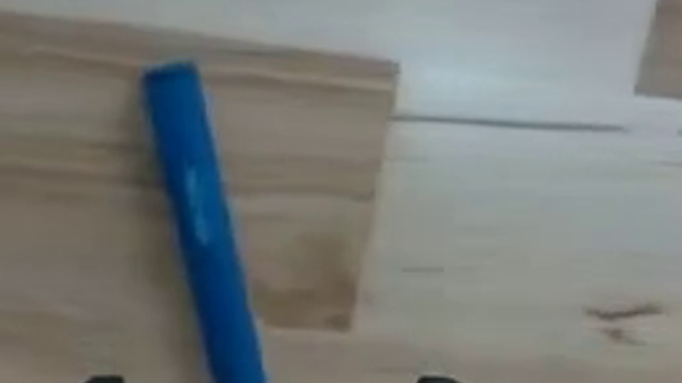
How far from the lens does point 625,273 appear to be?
0.508ft

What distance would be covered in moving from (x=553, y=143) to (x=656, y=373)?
50 millimetres

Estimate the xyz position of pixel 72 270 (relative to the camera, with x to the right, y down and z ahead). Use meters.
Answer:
(-0.040, 0.012, 0.125)

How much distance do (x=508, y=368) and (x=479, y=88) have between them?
0.162ft

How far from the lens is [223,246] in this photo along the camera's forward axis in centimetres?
12.8

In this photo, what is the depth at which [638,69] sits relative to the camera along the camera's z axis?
146 mm

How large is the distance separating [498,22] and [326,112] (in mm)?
29

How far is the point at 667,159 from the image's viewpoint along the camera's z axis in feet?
0.498

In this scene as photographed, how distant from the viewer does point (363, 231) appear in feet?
0.452

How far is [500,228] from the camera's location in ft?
0.477

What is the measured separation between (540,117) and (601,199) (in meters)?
0.019

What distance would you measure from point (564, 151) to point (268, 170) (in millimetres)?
49

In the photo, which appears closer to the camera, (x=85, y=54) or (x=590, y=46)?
(x=85, y=54)

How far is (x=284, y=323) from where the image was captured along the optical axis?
0.138 metres

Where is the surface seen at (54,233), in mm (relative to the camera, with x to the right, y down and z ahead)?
(-43, 6, 123)

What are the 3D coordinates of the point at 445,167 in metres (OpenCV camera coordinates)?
(0.016, -0.003, 0.140)

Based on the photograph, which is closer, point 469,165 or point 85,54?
point 85,54

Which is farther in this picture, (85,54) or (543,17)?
(543,17)

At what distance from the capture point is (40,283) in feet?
0.406

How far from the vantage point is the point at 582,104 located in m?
0.144

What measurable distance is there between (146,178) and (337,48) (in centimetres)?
3.4
